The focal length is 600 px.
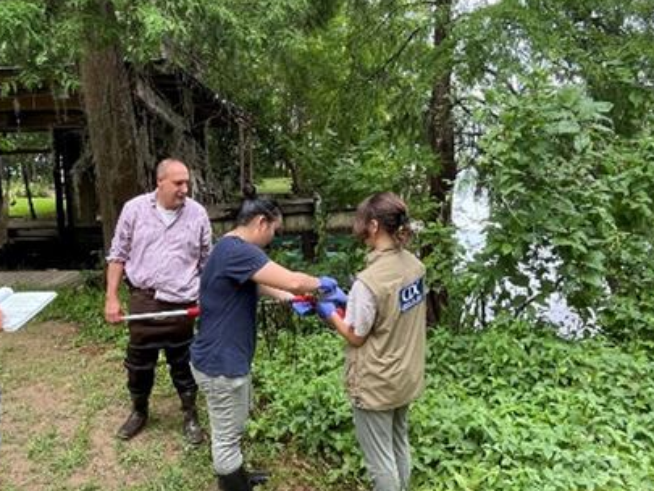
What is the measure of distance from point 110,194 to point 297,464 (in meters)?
3.76

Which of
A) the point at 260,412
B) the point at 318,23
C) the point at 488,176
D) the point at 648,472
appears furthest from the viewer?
the point at 318,23

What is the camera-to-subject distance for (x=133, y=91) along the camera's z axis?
19.9ft

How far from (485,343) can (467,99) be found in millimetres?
2153

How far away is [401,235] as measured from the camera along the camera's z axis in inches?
94.6

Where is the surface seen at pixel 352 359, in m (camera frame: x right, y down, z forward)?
(0.10, 0.47, 2.43)

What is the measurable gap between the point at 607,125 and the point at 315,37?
113 inches

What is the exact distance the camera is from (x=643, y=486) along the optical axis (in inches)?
105

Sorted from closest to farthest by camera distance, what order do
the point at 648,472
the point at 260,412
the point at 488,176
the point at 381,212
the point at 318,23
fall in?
the point at 381,212, the point at 648,472, the point at 260,412, the point at 488,176, the point at 318,23

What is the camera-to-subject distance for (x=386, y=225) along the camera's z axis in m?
2.37

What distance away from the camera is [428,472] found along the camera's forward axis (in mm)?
2814

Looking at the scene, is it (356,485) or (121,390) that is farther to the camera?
(121,390)

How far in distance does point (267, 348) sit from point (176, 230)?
1.59 meters

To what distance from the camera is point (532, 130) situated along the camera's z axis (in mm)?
4032

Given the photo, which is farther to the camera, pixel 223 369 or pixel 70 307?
pixel 70 307

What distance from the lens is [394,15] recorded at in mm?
5912

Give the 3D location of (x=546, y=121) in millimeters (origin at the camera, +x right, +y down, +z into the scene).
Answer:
(1401, -788, 3991)

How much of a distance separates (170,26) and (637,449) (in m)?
3.28

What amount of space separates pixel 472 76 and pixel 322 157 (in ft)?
8.02

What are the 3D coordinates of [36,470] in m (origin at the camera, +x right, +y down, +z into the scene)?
(-1.58, 1.23, 3.08)

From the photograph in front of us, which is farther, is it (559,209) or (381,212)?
(559,209)

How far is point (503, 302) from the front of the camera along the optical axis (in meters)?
4.44

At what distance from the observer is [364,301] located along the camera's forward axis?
2309mm
